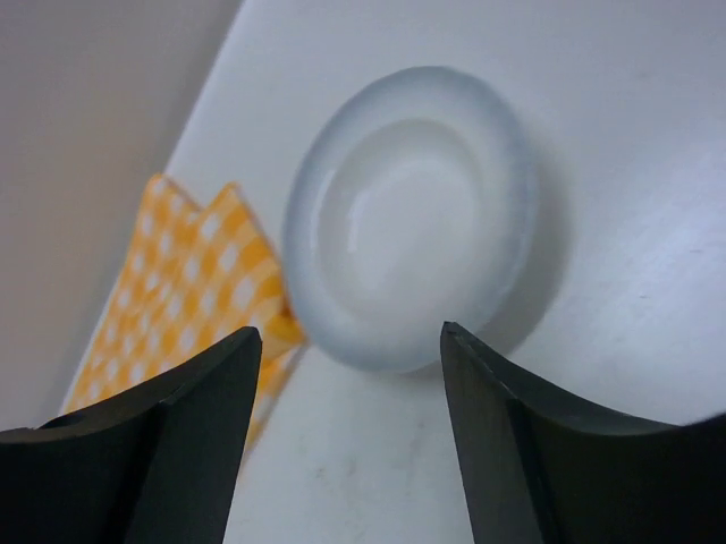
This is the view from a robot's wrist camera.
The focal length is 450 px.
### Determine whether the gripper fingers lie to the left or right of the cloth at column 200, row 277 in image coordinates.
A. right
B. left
A. right

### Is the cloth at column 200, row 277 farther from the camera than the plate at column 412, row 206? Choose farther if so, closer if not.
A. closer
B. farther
B. farther

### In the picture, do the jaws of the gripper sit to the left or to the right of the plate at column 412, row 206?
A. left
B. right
A. left

